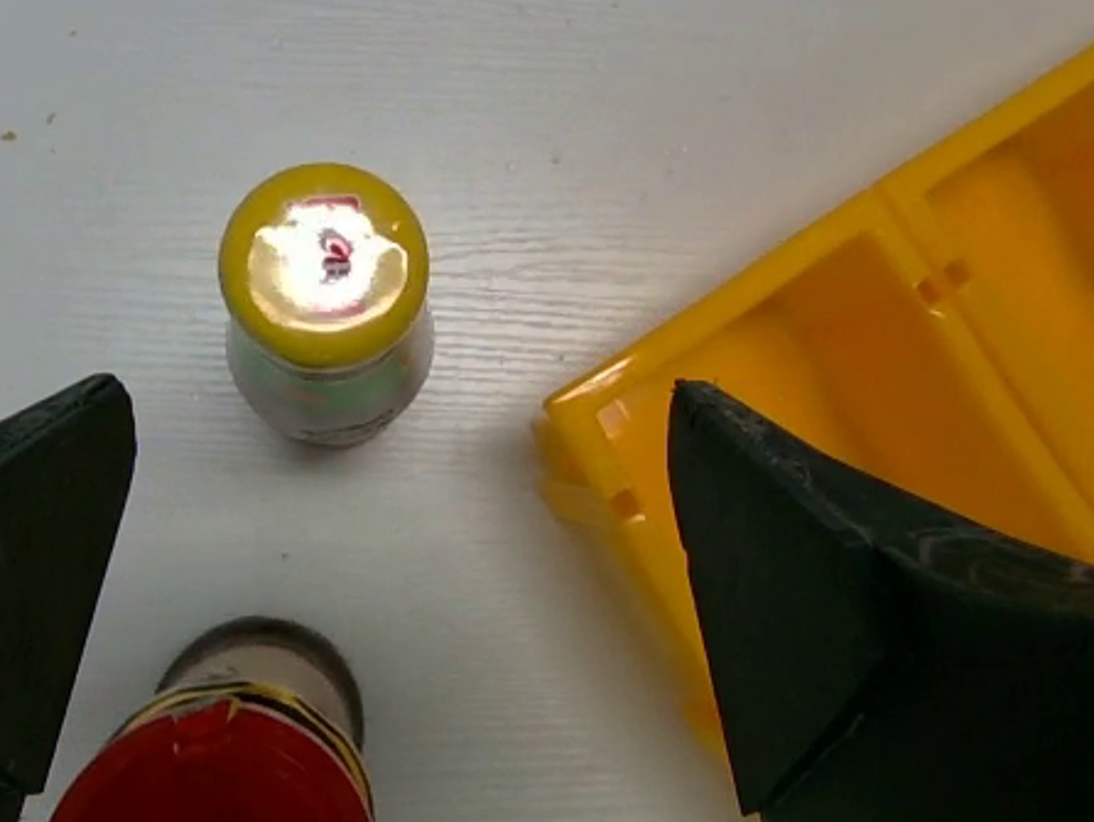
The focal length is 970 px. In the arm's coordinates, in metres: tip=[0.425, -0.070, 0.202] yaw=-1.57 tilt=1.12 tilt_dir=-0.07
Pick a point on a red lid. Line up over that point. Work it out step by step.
Red lid: pixel (221, 786)
Where the gripper would land: (348, 466)
Offset right in the image ≈ -0.028 m
Offset up in the image ≈ -0.068 m
Image right, in the arm's axes = (cos(yaw), sin(yaw)) = (cos(-1.57), sin(-1.57)) = (0.001, -1.000)
Image up, in the arm's axes = (-sin(yaw), cos(yaw)) = (1.000, 0.001)
Move = offset right · image right + offset up · image up = -0.028 · (0.001, -1.000) + (-0.068) · (1.000, 0.001) = (-0.068, 0.028) m
Target = tip + move = (0.425, -0.070) + (-0.068, 0.028) = (0.357, -0.042) m
Length of the move = √((-0.068)² + 0.028²) = 0.074 m
Lined up already (within 0.02 m)? 0.074 ≥ 0.02, so no
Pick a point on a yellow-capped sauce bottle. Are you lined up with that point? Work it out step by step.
Yellow-capped sauce bottle: pixel (320, 246)
Where the gripper would land: (348, 466)
Offset right in the image ≈ -0.012 m
Offset up in the image ≈ 0.022 m
Image right, in the arm's axes = (cos(yaw), sin(yaw)) = (cos(-1.57), sin(-1.57)) = (0.001, -1.000)
Image up, in the arm's axes = (-sin(yaw), cos(yaw)) = (1.000, 0.001)
Move = offset right · image right + offset up · image up = -0.012 · (0.001, -1.000) + 0.022 · (1.000, 0.001) = (0.022, 0.012) m
Target = tip + move = (0.425, -0.070) + (0.022, 0.012) = (0.447, -0.058) m
Length of the move = √(0.022² + 0.012²) = 0.025 m
Lined up (within 0.02 m)? 0.025 ≥ 0.02, so no
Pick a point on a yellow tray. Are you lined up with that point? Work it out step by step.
Yellow tray: pixel (997, 332)
Where the gripper would land: (348, 466)
Offset right in the image ≈ 0.182 m
Offset up in the image ≈ 0.034 m
Image right, in the arm's axes = (cos(yaw), sin(yaw)) = (cos(-1.57), sin(-1.57)) = (0.001, -1.000)
Image up, in the arm's axes = (-sin(yaw), cos(yaw)) = (1.000, 0.001)
Move = offset right · image right + offset up · image up = 0.182 · (0.001, -1.000) + 0.034 · (1.000, 0.001) = (0.034, -0.182) m
Target = tip + move = (0.425, -0.070) + (0.034, -0.182) = (0.459, -0.252) m
Length of the move = √(0.034² + (-0.182)²) = 0.185 m
Lined up (within 0.02 m)? 0.185 ≥ 0.02, so no
